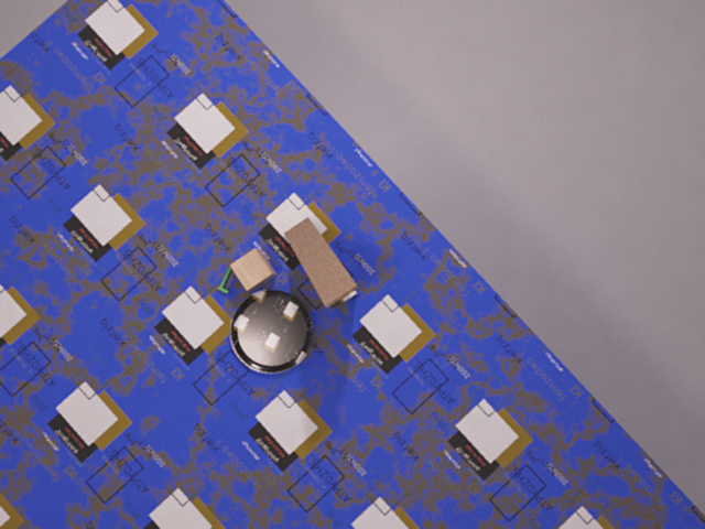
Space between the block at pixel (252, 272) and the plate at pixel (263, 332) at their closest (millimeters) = 6 mm
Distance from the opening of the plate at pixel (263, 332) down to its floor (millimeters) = 7 mm
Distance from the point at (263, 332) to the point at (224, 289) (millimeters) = 97 mm
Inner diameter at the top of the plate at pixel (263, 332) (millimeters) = 134 mm
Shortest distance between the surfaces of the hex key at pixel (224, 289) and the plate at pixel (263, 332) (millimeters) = 29 mm
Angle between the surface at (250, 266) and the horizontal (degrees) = 0°
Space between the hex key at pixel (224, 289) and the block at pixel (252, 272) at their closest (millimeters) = 6 mm
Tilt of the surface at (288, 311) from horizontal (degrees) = 0°
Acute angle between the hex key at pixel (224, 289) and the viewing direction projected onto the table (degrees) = 25°
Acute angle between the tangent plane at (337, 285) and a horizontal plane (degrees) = 52°
